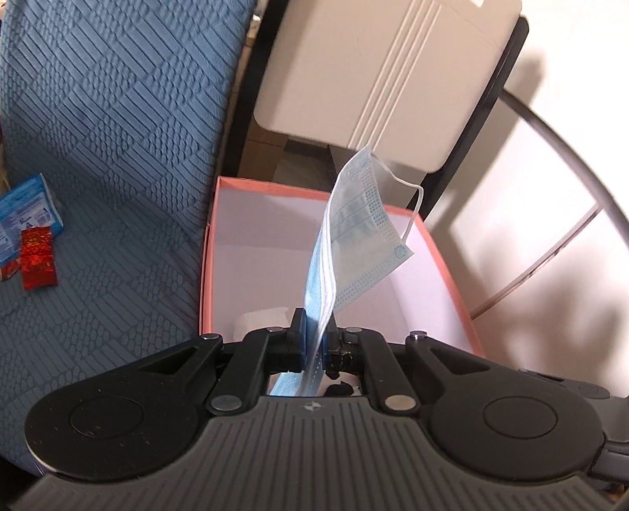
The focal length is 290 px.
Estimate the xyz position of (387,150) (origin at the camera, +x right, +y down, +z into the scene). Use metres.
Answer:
(0.099, -0.134, 0.384)

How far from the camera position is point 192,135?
0.31 m

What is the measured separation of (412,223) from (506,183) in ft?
0.66

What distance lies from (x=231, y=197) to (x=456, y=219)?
435mm

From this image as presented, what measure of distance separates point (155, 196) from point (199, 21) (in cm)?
24.1

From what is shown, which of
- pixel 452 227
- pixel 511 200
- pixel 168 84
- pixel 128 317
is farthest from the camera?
pixel 452 227

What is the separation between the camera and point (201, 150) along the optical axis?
321mm

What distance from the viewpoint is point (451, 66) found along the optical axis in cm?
30.3

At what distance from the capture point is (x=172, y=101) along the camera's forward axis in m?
0.28

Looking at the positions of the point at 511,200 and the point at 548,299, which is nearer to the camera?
the point at 548,299

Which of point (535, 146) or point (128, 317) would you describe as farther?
point (535, 146)

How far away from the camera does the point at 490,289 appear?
1.435 ft

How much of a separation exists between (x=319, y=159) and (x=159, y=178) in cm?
99.0

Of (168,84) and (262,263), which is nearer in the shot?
(168,84)

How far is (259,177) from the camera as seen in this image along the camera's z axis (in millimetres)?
878

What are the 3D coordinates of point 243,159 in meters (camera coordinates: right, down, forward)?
(-0.088, -0.110, 0.349)

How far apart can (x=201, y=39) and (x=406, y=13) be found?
0.23 metres

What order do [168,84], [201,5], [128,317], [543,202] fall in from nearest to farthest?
[201,5]
[168,84]
[128,317]
[543,202]

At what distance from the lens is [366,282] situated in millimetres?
173

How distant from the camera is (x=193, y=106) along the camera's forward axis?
11.14 inches

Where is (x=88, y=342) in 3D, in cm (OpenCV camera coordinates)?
(-26.4, 11.1, 25.5)

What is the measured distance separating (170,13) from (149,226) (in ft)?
0.96

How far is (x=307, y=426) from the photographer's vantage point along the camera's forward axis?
0.172 ft
